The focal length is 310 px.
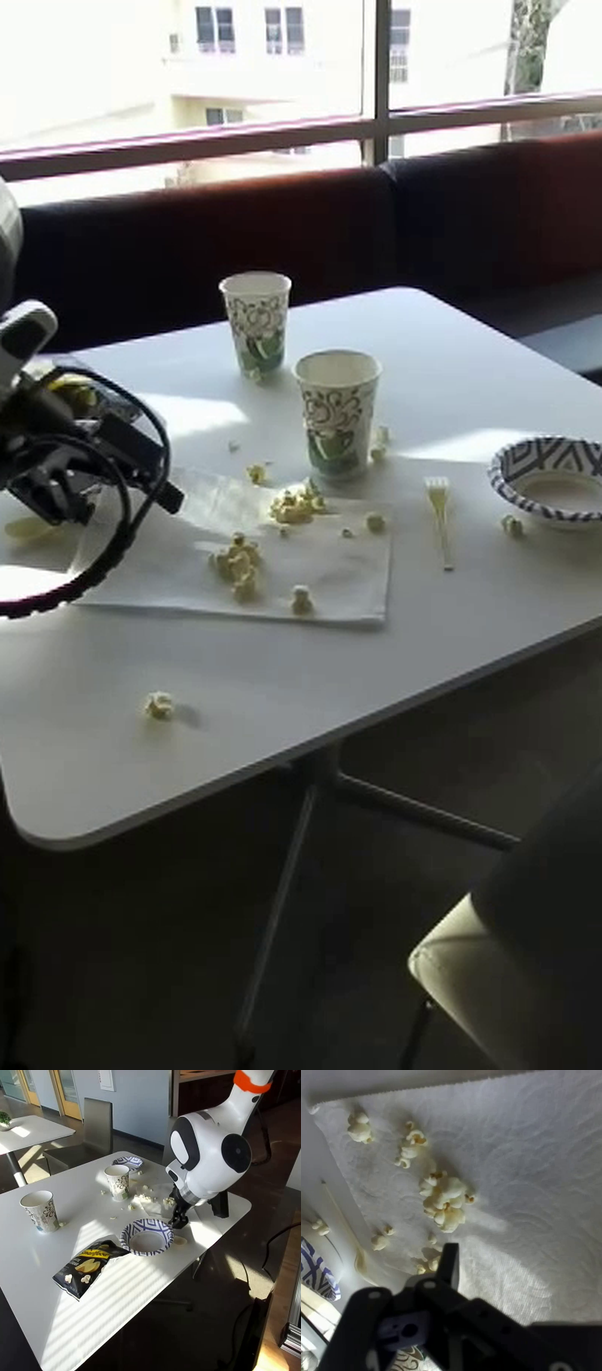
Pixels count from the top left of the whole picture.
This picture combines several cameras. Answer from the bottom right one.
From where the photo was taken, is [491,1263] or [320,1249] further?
[320,1249]

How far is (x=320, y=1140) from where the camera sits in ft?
0.97

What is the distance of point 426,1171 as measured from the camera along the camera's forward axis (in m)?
0.22

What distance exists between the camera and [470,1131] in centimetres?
17.5

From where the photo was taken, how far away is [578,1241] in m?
0.17

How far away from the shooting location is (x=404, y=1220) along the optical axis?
279 millimetres

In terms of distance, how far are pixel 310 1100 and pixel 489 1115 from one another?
0.586 feet

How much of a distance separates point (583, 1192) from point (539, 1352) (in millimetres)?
102

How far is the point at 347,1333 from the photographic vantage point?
0.302 ft

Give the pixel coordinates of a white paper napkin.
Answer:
(568, 1195)

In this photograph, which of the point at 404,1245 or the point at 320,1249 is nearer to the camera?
the point at 404,1245

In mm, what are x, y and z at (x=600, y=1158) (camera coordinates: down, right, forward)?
(-28, 68, 134)

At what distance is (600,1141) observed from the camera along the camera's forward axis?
0.13 meters

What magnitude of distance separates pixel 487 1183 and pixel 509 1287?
3.56 inches

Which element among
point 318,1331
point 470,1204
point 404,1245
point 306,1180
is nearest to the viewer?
point 470,1204

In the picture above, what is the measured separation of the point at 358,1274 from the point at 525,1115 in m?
0.35

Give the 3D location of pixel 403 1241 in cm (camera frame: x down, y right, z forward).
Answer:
(2.0, -4.6, 30.3)

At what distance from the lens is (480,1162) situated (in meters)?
0.18
